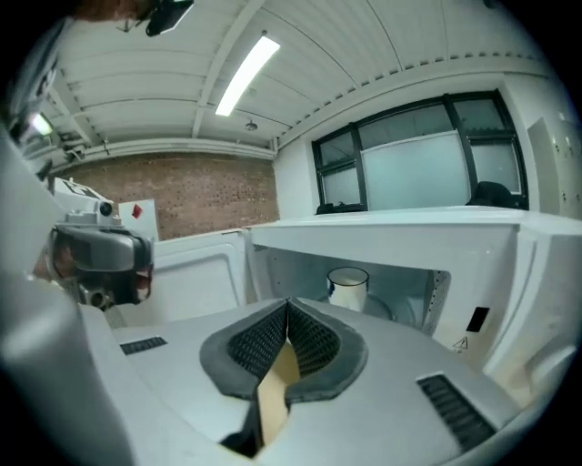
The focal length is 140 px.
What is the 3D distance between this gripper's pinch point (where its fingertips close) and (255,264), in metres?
0.17

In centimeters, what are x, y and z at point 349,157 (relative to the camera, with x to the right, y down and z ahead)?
(117.4, -144.6, 234.1)

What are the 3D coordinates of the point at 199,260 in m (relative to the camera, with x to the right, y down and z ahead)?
(-0.155, 0.050, 0.213)

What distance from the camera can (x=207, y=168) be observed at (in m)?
2.47

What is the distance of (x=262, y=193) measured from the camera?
10.889 ft

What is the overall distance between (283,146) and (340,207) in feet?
6.73

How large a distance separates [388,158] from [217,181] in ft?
10.74

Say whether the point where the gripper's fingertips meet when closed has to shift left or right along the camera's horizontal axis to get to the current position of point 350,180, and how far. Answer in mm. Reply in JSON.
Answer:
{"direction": "right", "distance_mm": 1218}

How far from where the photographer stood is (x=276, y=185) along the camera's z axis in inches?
138.59

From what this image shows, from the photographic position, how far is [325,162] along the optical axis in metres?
2.84

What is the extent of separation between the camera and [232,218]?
9.380 feet

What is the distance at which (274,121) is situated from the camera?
234.3cm

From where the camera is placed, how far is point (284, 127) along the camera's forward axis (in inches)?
102.74

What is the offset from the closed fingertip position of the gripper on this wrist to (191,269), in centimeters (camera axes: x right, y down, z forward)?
(-16.2, 1.3, 9.9)

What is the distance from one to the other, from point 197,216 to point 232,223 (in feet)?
2.39

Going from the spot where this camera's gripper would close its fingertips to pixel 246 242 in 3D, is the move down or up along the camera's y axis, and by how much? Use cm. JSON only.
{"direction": "up", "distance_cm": 3.3}

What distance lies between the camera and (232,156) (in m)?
2.79

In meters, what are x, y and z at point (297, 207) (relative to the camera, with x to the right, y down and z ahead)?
(0.209, -0.575, 3.144)

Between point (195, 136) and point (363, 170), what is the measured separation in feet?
10.40

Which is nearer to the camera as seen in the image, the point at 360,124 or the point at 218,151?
the point at 360,124

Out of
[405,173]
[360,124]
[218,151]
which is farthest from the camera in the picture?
[218,151]

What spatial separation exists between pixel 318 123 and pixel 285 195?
1.78m

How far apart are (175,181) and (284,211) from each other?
2509 mm

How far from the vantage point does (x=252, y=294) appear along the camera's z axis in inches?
10.33

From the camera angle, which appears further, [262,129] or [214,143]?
[262,129]

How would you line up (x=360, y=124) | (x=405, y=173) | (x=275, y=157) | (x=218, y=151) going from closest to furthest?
(x=405, y=173) < (x=360, y=124) < (x=218, y=151) < (x=275, y=157)

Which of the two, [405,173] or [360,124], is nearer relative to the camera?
[405,173]
